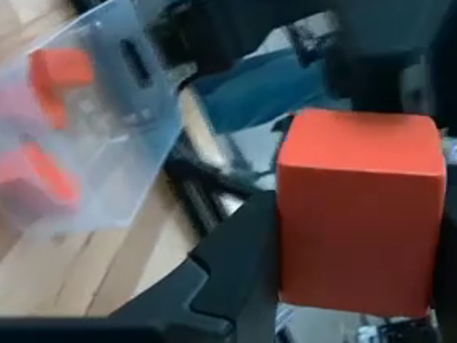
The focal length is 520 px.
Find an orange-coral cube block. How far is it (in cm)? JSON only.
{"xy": [361, 211], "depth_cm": 9.2}
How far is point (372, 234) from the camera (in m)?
0.093
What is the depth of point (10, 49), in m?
0.436
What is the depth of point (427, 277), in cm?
9.4
